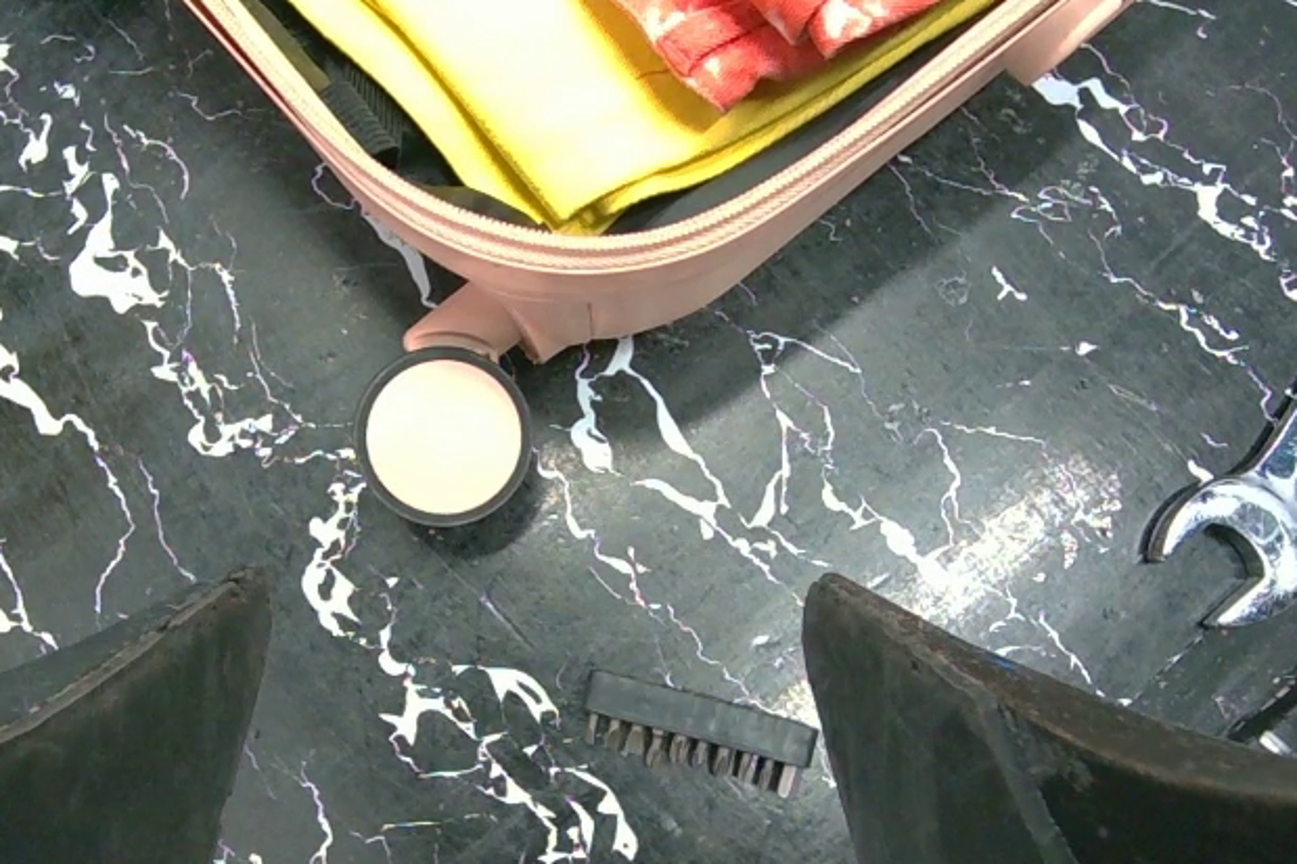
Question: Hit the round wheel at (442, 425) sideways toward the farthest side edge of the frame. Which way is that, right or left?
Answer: right

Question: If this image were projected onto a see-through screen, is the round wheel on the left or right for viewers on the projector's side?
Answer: left

